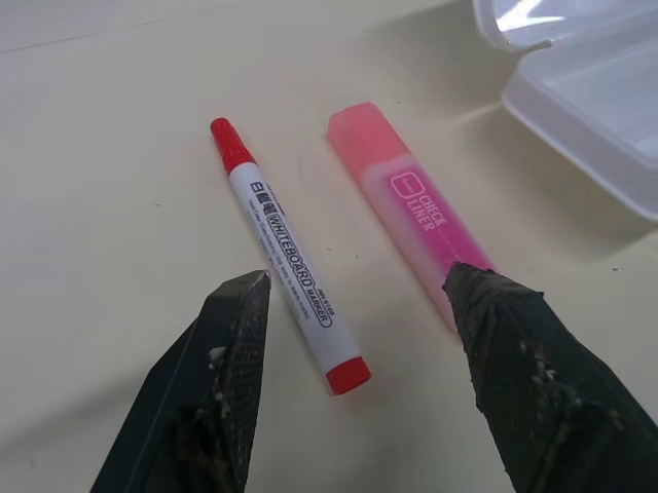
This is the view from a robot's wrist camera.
Answer this for the image: the point at (224,264) closer to the camera than the point at (549,406)? (yes/no) Answer: no
How far into the scene is the point at (76,397), counting from the camera? Answer in cm. Leave out the unit. Answer: 12.2
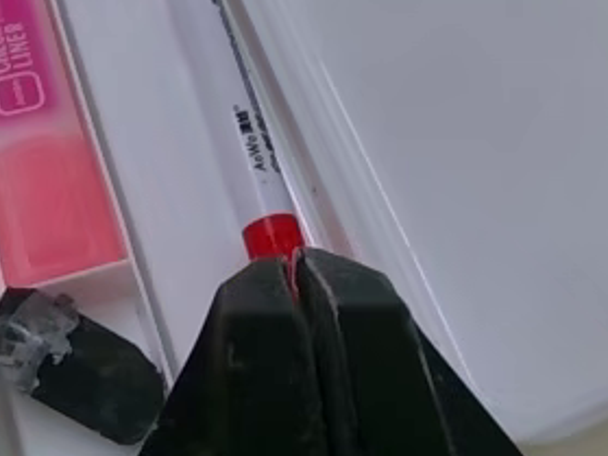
Answer this for the image: the point at (430,396) closer to the camera than the small dark clip at (66,363)? (yes/no) Answer: yes
How far into the scene is the red marker at (223,123), counting from the camera? Answer in cm. Leave out the unit. Answer: 20.4
